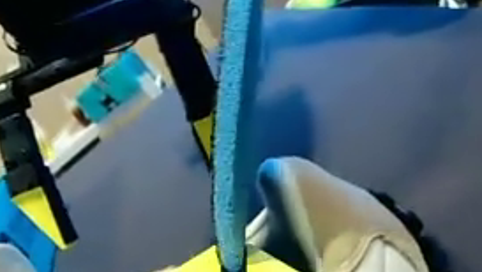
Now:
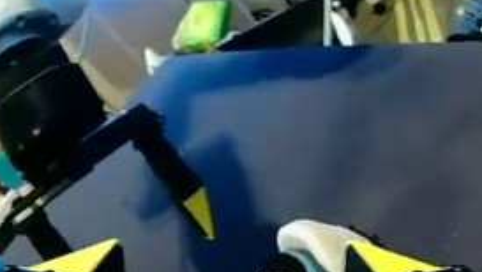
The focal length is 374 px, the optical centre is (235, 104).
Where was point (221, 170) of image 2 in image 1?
[285, 124]
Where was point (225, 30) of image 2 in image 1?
[338, 1]
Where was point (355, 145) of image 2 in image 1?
[437, 114]
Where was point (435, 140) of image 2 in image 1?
out of view
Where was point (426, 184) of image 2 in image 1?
out of view
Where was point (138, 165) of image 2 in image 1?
hidden
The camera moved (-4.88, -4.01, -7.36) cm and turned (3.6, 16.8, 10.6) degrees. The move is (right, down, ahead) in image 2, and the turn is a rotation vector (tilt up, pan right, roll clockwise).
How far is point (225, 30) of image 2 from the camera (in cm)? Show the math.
Match in image 1: (338, 1)
Lens distortion: too large to triangulate
Estimated depth: about 192.4 cm
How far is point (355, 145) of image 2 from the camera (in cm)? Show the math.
Match in image 1: (437, 114)
Lens distortion: too large to triangulate
Estimated depth: about 38.4 cm
